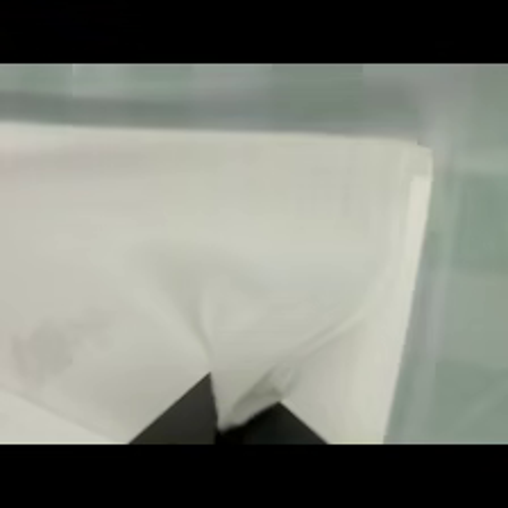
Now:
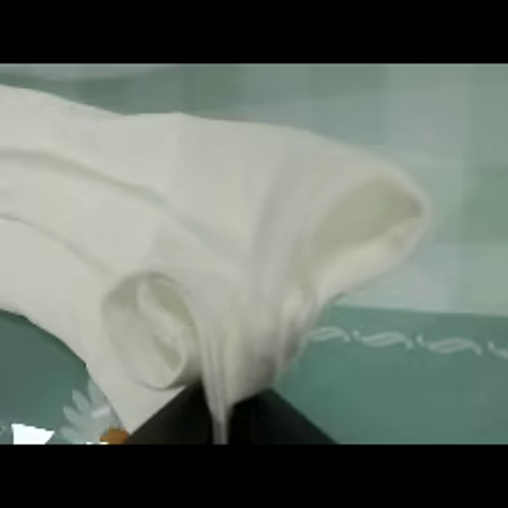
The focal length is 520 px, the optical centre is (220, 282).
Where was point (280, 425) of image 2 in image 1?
on the gripper
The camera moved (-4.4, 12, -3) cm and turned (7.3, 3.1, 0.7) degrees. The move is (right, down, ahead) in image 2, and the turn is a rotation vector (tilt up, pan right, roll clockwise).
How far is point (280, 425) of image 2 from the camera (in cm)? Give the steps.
In image 1: it moves with the camera, so can't triangulate
Estimated depth ≈ 14.1 cm
